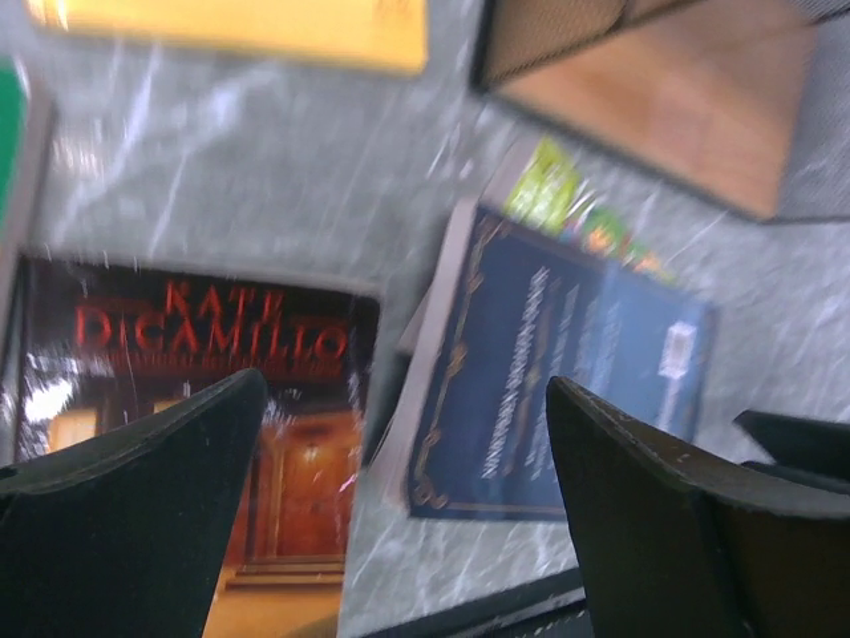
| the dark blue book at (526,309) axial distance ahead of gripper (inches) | 3 |
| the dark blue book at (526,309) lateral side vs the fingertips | right |
